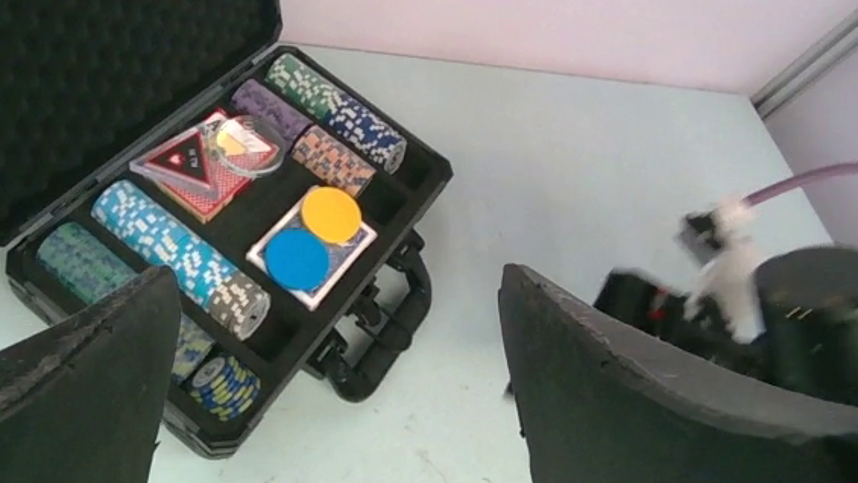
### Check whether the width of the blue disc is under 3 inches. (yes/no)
Yes.

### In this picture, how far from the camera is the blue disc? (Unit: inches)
19.8

